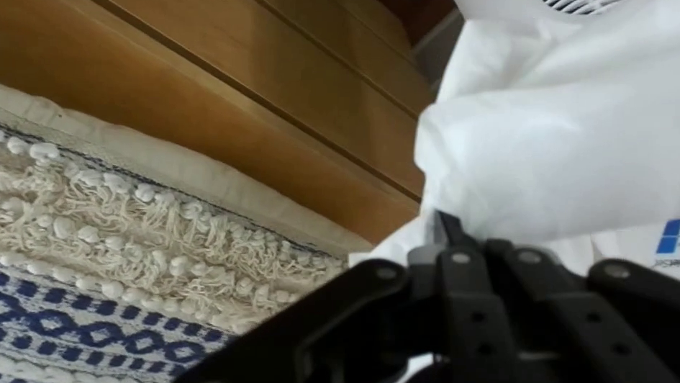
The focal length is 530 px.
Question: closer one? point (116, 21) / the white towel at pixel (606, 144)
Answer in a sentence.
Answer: For point (116, 21) versus the white towel at pixel (606, 144), closer to the camera is the white towel at pixel (606, 144).

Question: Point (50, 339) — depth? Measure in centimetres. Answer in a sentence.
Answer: The estimated depth of point (50, 339) from the camera is 49.5 centimetres.

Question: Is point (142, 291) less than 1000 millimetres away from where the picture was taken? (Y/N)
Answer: Y.

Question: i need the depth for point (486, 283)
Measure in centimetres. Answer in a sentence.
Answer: Seen from the camera, point (486, 283) lies at a depth of 11.5 centimetres.

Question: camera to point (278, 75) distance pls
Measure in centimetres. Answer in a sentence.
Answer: From where the picture was taken, point (278, 75) is about 59.6 centimetres away.

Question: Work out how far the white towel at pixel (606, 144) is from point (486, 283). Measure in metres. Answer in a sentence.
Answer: The distance of the white towel at pixel (606, 144) from point (486, 283) is about 0.074 metres.

